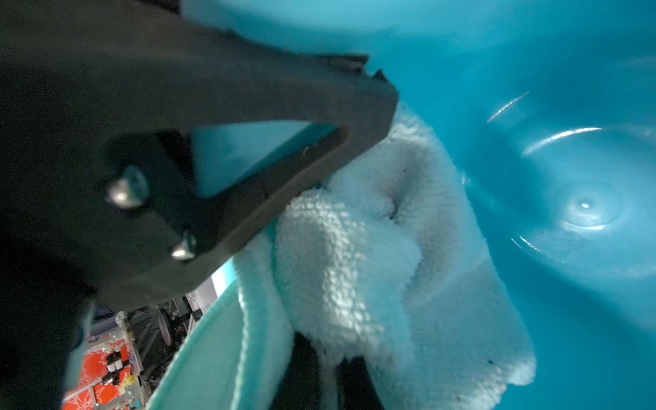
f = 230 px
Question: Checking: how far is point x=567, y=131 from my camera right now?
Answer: around 134 millimeters

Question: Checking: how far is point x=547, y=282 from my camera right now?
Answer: around 161 millimeters

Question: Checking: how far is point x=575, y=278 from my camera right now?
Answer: around 154 millimeters

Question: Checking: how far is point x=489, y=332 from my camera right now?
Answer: around 103 millimeters

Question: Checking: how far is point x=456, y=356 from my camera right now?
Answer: around 92 millimeters

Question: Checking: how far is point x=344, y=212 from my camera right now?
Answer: around 70 millimeters

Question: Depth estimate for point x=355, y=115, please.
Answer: around 64 millimeters

